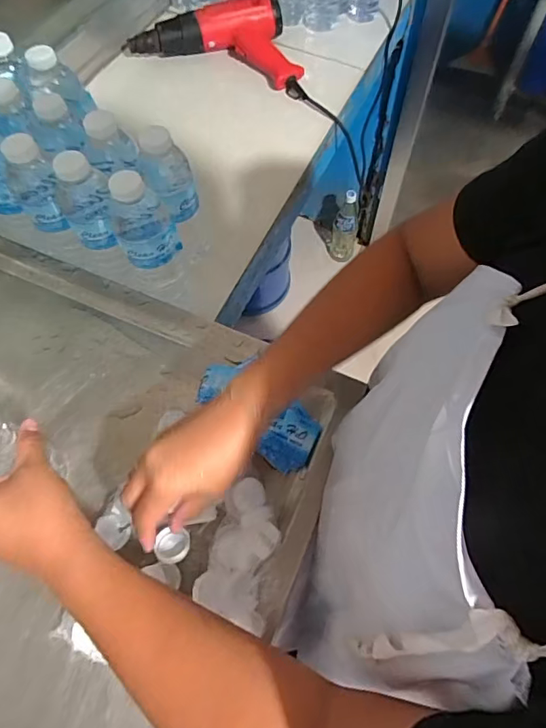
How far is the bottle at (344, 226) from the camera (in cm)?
158.2
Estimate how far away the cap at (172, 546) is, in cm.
44.7
